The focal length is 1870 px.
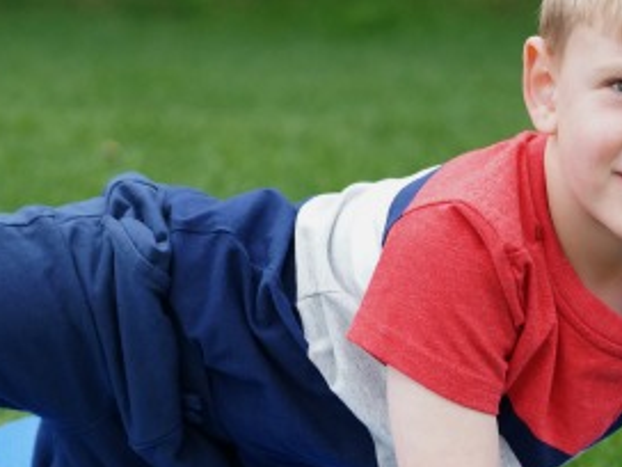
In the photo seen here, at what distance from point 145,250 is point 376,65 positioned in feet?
17.5

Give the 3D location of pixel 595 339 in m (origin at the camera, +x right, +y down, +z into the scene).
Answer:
(0.30, 0.11, 2.00)

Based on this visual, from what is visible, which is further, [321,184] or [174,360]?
[321,184]

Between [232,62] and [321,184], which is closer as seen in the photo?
[321,184]

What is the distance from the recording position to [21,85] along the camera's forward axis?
6599mm

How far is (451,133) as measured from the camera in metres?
5.90

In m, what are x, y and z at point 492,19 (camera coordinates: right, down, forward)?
(0.82, -0.97, 8.53)

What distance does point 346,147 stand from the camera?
555 cm

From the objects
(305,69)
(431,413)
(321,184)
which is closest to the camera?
(431,413)

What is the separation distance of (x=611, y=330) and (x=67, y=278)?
609 millimetres

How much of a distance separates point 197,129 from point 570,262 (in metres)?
3.86

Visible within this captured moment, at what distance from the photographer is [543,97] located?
79.8 inches

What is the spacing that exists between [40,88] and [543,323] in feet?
15.8

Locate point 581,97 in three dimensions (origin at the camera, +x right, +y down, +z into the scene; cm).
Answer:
(28, -14, 193)

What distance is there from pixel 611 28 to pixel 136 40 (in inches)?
242

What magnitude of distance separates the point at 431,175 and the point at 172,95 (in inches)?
179

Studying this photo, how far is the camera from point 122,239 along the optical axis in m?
2.14

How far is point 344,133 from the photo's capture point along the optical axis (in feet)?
19.0

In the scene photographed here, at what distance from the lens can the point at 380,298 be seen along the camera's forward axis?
6.31 ft

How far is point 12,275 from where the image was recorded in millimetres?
2091

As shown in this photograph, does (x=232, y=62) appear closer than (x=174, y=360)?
No

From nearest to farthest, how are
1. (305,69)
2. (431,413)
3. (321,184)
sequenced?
1. (431,413)
2. (321,184)
3. (305,69)

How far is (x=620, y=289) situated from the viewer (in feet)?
6.73
